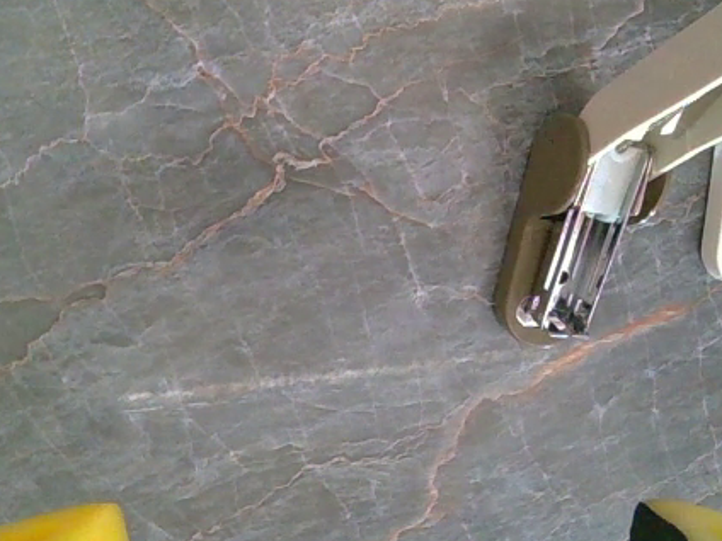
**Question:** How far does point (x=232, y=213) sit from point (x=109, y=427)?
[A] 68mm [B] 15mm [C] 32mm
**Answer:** A

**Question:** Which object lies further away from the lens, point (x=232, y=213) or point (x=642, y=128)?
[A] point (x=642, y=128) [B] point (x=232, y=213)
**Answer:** B

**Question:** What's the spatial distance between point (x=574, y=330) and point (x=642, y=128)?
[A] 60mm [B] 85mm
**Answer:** A

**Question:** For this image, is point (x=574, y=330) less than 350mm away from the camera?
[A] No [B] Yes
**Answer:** B

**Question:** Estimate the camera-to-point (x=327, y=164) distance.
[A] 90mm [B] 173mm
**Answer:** B

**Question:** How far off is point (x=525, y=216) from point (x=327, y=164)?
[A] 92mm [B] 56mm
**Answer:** B

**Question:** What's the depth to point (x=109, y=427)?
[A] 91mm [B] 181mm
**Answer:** B

